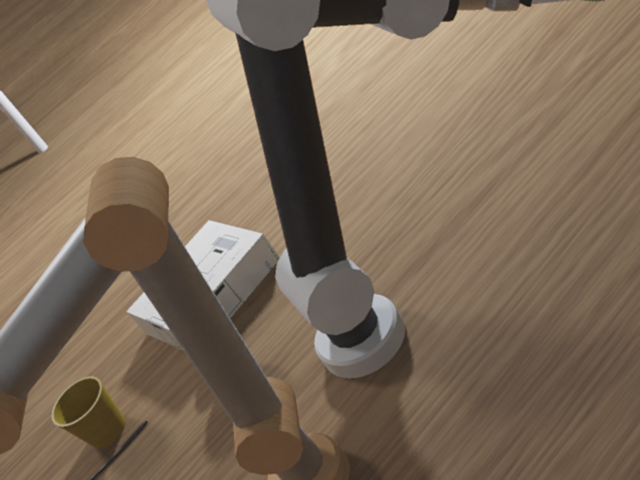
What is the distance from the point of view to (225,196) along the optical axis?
165.7 cm

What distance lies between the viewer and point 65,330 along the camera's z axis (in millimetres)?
816

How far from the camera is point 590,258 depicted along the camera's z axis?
3.651 feet

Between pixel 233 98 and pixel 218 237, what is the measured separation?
1.905ft

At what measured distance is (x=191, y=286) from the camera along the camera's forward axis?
0.85 metres

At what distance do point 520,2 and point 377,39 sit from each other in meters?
0.76

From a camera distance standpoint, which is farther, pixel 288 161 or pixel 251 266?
pixel 251 266

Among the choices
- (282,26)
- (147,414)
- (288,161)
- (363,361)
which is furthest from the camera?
(147,414)

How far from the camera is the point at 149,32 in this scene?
2521 mm

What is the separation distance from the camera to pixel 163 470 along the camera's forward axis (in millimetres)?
1209

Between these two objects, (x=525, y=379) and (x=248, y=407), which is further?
(x=525, y=379)

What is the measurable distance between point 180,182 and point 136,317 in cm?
44.3

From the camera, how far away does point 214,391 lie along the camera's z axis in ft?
3.06

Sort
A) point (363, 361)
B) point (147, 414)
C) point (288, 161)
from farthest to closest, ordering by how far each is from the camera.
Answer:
point (147, 414) > point (363, 361) > point (288, 161)

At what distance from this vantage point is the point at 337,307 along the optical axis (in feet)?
3.57

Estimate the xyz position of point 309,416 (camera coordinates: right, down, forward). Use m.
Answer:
(-0.014, 0.229, 1.150)

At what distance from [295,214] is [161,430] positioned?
43.0cm

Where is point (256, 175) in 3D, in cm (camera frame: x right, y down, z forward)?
(-11.9, -12.1, 165.8)

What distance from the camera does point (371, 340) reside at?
1.14 m

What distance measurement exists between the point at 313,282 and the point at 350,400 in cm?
17.5

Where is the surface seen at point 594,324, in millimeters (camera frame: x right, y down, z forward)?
(322, 99, 1037)

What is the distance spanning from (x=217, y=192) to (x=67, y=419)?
547 mm
